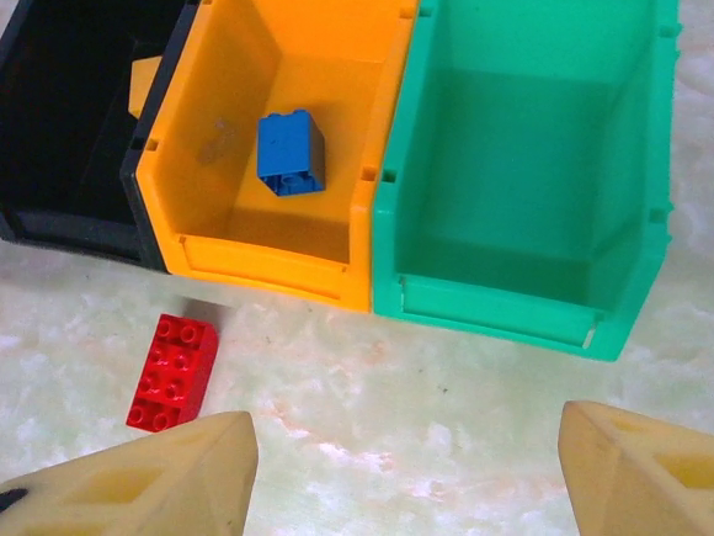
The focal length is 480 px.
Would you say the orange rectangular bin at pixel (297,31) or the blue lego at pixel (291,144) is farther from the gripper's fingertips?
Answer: the orange rectangular bin
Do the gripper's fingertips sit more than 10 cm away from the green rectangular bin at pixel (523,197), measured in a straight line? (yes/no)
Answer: yes
